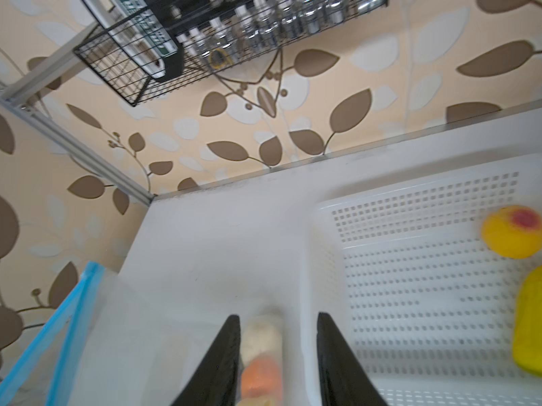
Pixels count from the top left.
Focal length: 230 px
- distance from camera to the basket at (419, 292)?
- Approximately 34.2 centimeters
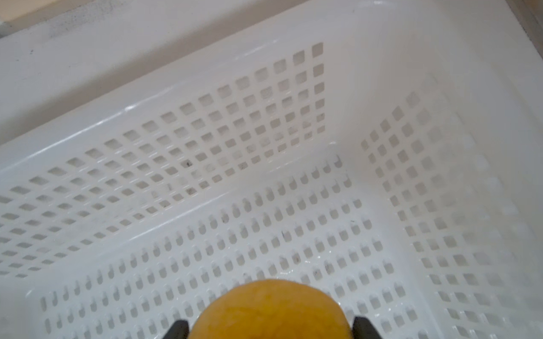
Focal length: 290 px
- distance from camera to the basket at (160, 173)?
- Approximately 18.1 centimeters
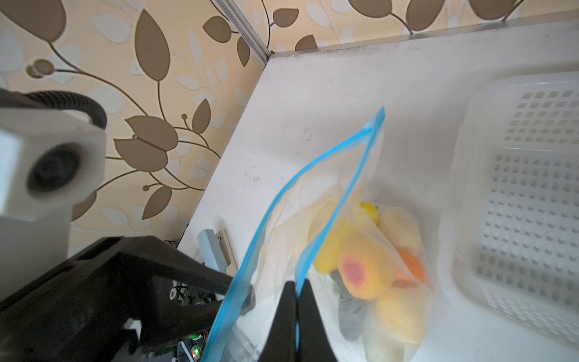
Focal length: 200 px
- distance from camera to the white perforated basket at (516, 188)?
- Approximately 28.5 centimeters
